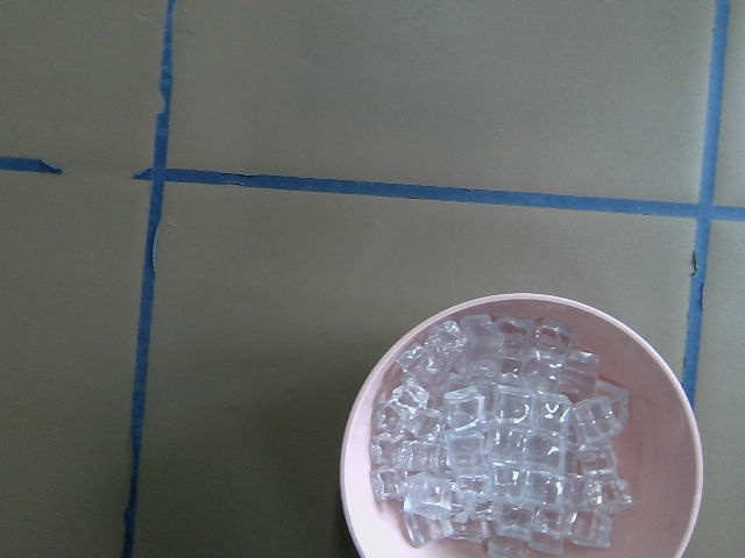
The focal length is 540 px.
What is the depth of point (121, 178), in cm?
40.6
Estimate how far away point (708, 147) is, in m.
0.391
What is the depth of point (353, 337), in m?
0.402
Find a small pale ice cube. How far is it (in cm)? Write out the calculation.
Pixel: (423, 529)
Endpoints: (406, 529), (449, 536)
Apparent size = √((449 − 406)² + (536 − 529)²) = 44 px
Real size ≈ 2.9 cm
Distance = focal length × real size / apparent size = 540 × 2.9 / 44 = 35.6 cm
